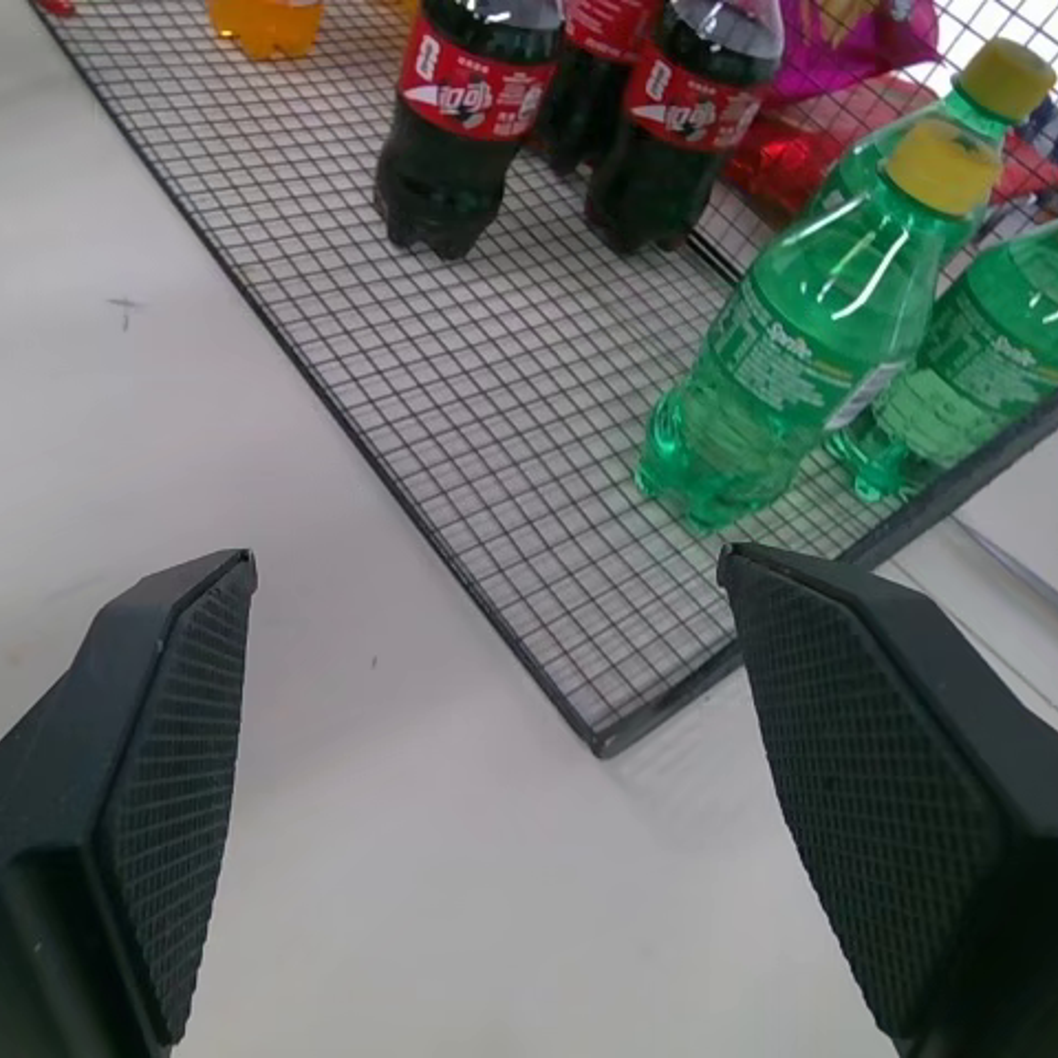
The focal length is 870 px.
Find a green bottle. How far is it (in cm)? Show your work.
Position in the image: (825, 318)
Edges: (658, 496), (982, 147)
Size in pixels = sqrt((982 - 658)^2 + (496 - 147)^2) = 476 px
Actual size ≈ 15.9 cm
Distance from the camera = focal length * actual size / size in pixels = 870 * 15.9 / 476 = 29.1 cm
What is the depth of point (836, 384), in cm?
29.1
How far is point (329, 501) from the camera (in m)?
0.328
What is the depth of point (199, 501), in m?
0.311
